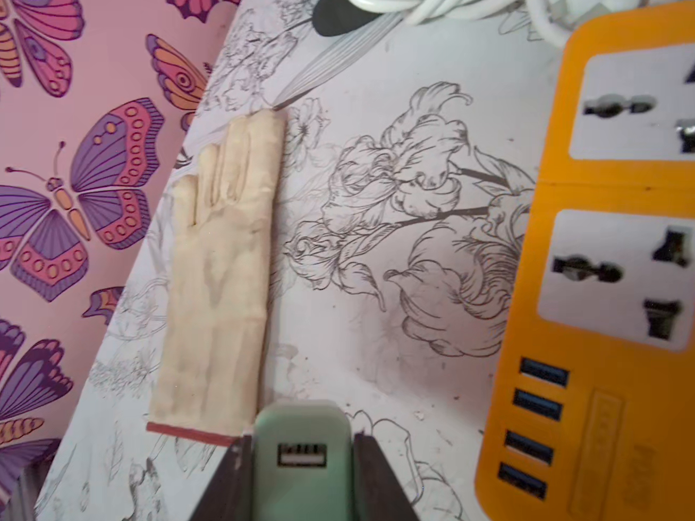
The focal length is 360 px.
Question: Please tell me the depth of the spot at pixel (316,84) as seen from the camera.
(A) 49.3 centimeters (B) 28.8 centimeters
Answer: B

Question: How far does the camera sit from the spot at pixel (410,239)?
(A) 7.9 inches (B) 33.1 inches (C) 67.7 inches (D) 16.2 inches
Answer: A

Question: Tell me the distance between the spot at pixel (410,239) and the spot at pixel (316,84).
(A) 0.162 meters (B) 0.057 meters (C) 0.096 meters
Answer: A

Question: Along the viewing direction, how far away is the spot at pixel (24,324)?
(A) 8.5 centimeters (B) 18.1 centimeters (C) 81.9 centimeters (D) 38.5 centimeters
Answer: D

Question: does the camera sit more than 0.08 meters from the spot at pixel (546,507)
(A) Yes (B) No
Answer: A

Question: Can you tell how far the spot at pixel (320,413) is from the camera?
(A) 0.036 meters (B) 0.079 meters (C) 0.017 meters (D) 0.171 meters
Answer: B

